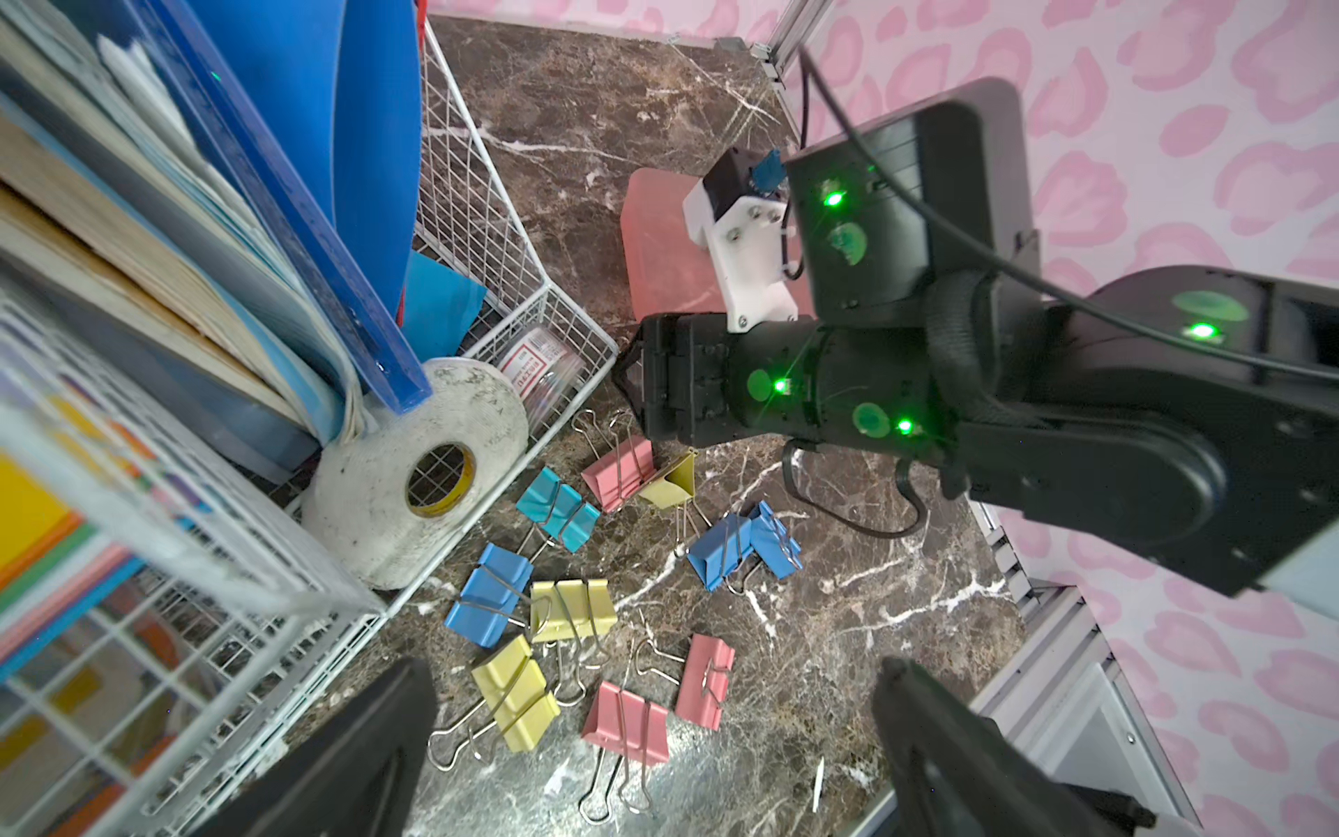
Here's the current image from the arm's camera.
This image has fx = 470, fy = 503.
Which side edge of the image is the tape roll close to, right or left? left
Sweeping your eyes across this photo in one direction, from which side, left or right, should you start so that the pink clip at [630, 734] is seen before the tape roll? right
